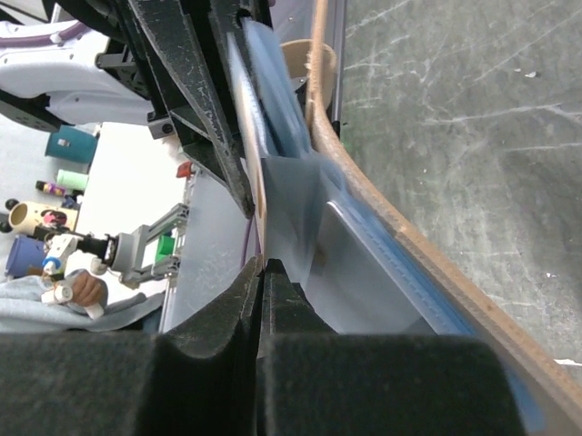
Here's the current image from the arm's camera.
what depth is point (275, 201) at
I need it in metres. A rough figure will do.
0.13
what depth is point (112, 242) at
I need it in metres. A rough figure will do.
1.07
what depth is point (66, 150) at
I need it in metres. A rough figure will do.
2.43
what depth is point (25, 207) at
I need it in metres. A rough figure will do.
2.26
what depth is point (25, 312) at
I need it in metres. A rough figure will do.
1.03
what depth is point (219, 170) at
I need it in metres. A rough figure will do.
0.19
